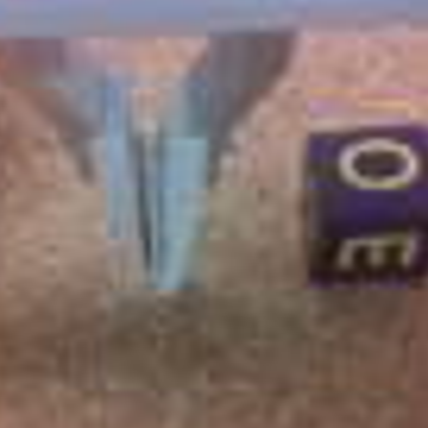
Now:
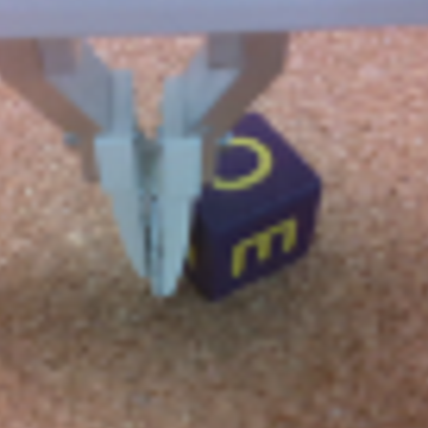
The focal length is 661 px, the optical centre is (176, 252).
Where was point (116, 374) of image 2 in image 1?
[386, 338]
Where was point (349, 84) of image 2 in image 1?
out of view
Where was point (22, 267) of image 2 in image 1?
[274, 237]
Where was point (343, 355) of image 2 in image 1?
out of view
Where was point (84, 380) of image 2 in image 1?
[357, 342]
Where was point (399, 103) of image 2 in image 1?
out of view
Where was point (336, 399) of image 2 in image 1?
out of view
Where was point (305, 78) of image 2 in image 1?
out of view
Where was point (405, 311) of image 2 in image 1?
out of view
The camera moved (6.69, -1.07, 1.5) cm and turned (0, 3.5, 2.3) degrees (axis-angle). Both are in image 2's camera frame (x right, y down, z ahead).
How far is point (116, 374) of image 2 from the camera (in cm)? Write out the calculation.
Match in image 1: (386, 338)
Lens distortion: small
With the camera's turn undone = (386, 338) rotated by (0, -3.5, -2.3) degrees = (346, 329)
Shift in x = 346 − 116 = 230 px
Pixels from centre = 346 − 176 = 170 px
Depth = (focal length × move right − pixels from centre × move ahead) ÷ shift = (661 × 6.69 − 170 × 1.5) ÷ 230 = (4422.09 − 255) ÷ 230 = 4167.09 ÷ 230 = 18.1 cm
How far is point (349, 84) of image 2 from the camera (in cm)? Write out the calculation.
Match in image 1: out of view, so can't triangulate
Depth by eye ≈ 25.1 cm
